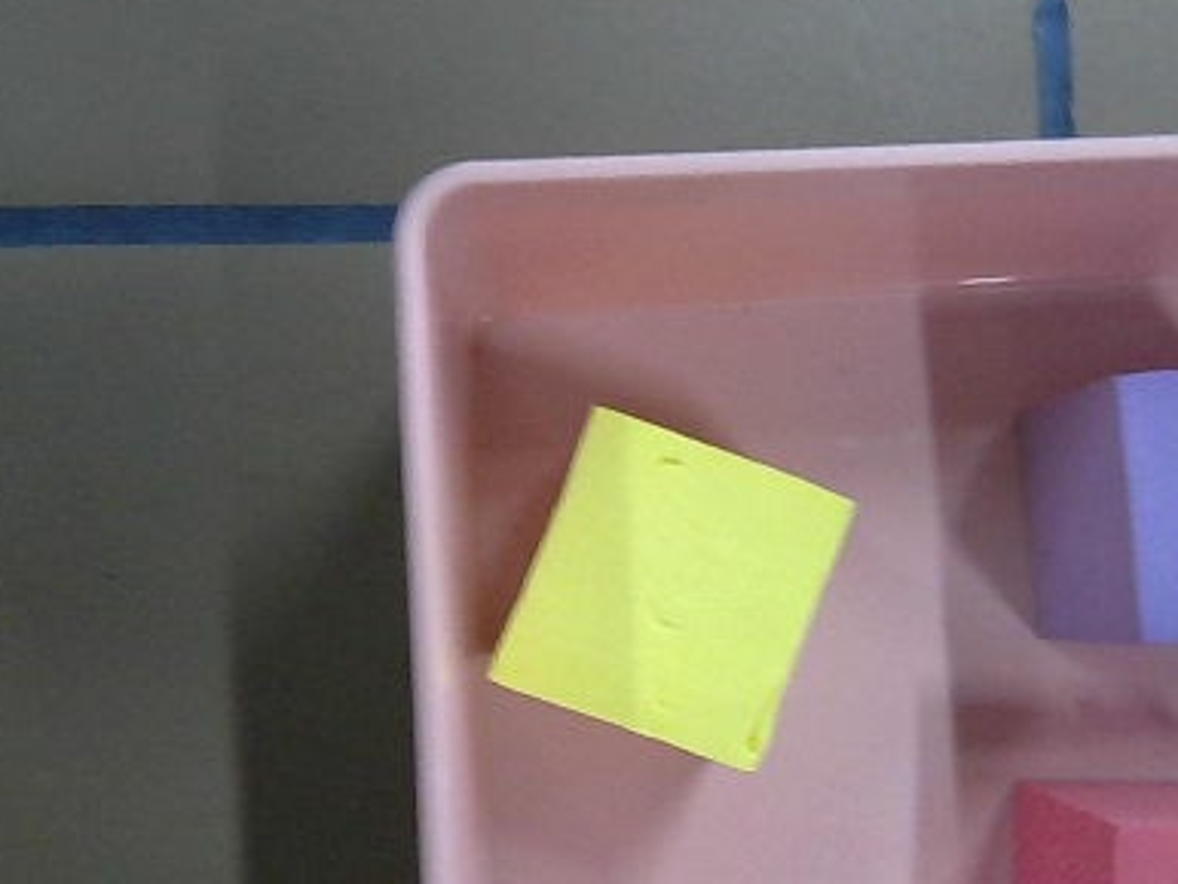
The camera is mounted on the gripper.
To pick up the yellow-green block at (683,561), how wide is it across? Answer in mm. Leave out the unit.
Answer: 59
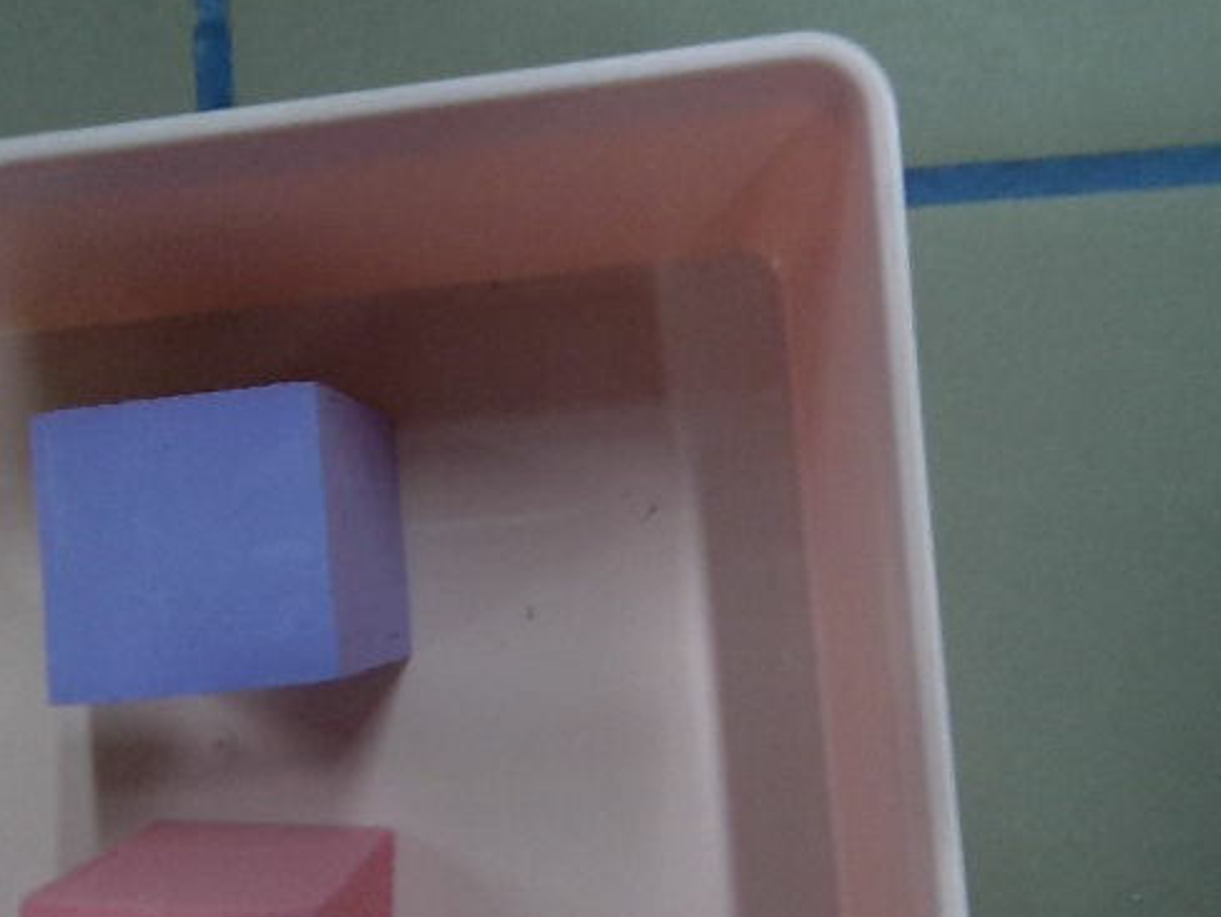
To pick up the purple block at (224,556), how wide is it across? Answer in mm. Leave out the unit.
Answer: 78
